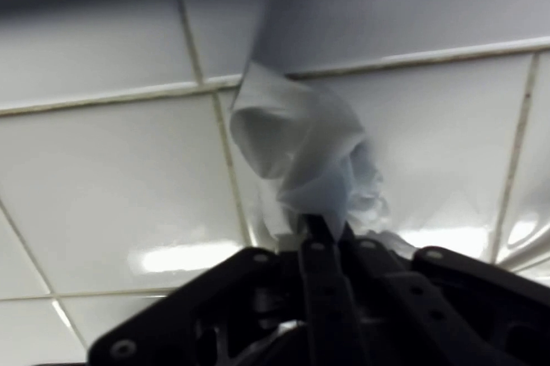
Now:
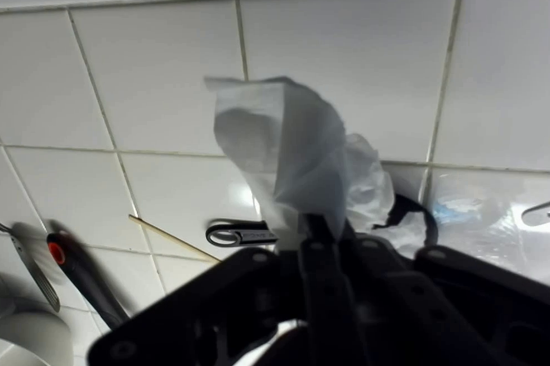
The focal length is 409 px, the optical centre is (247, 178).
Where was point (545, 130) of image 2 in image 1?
hidden
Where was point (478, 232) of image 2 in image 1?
hidden
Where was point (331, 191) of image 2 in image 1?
moved
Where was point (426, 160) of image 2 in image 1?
hidden
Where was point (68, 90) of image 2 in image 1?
out of view
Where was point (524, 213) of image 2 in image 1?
hidden
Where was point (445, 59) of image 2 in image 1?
[229, 177]
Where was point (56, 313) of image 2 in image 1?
out of view
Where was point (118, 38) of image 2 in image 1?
out of view
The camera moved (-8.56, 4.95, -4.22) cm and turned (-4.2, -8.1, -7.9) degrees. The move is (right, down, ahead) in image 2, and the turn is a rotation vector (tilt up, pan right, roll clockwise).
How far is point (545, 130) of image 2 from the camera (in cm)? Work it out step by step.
In image 1: hidden, so can't triangulate
Estimated depth ≈ 22.1 cm
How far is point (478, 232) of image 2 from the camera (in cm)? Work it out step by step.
In image 1: hidden, so can't triangulate
Estimated depth ≈ 26.9 cm
